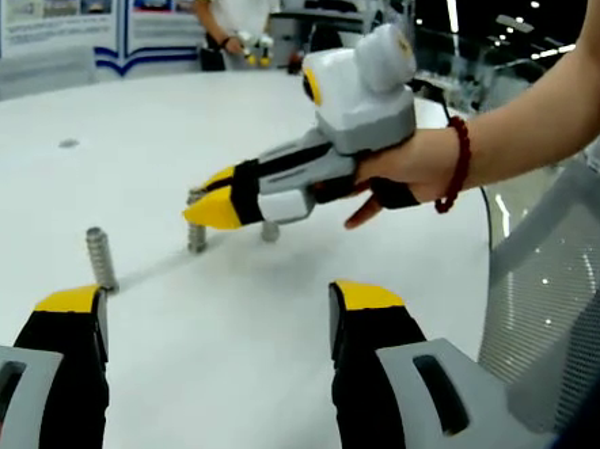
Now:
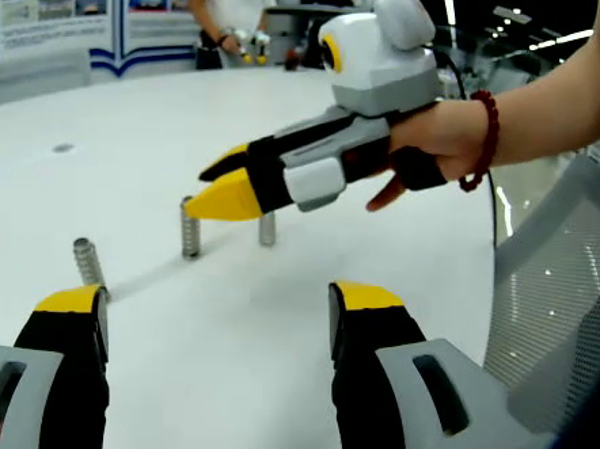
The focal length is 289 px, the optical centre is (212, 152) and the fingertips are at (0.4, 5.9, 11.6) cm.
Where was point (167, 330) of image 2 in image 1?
[171, 321]
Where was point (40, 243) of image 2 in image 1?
[44, 239]
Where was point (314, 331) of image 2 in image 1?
[314, 325]
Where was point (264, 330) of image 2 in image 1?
[265, 323]
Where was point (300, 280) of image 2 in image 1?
[300, 277]
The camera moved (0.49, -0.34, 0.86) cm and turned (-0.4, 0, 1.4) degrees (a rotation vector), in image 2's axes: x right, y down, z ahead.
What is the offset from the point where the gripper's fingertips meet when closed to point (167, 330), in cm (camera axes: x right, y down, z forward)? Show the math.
In image 1: (171, 321)
Lens distortion: too large to triangulate
Depth by eye ≈ 16.7 cm
Right of the camera ≈ -3.0 cm
Down from the camera ≈ 12.1 cm
From the fingertips = (right, down, depth) - fingertips = (-3.0, 12.1, 16.7) - (0.4, 5.9, 11.6) = (-3.4, 6.2, 5.1) cm
Between the fingers? no
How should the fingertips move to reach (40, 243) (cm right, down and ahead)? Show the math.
In image 1: (44, 239)
Lens distortion: too large to triangulate
Depth by eye ≈ 23.4 cm
Right of the camera ≈ -16.8 cm
Down from the camera ≈ 8.9 cm
From the fingertips = (right, down, depth) - fingertips = (-16.8, 8.9, 23.4) - (0.4, 5.9, 11.6) = (-17.2, 3.0, 11.8) cm
Between the fingers? no
